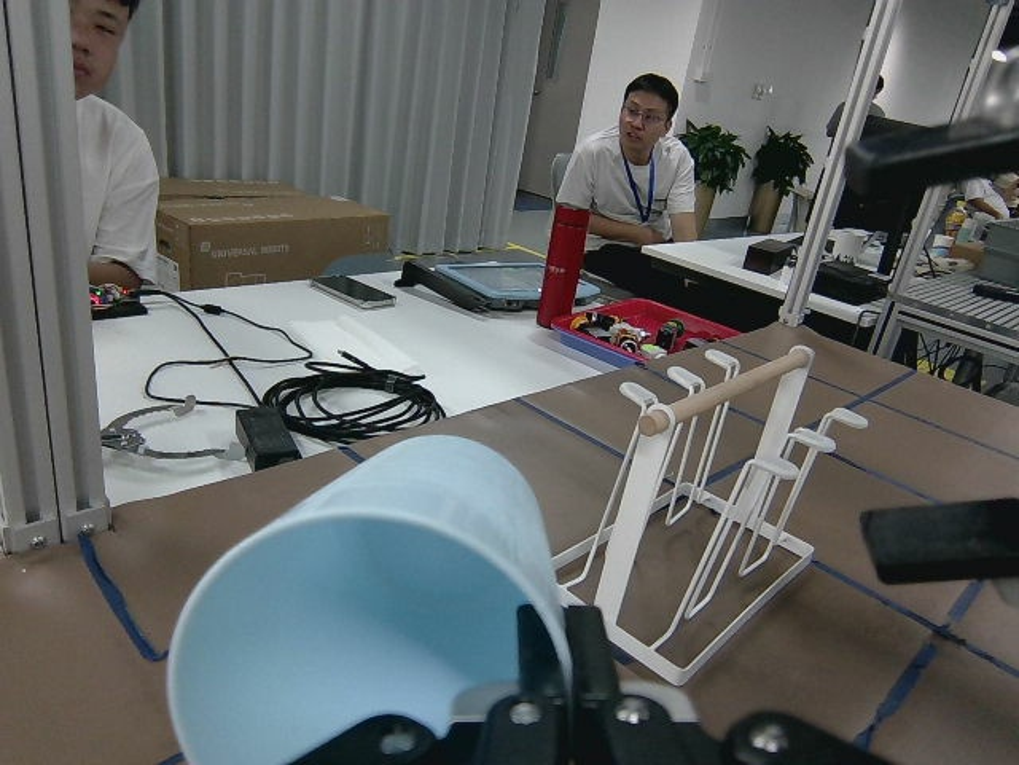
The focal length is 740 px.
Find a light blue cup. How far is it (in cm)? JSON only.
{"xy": [370, 604], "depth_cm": 19.7}
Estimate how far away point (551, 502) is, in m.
0.676
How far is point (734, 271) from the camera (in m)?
2.019
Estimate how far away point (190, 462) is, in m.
0.774
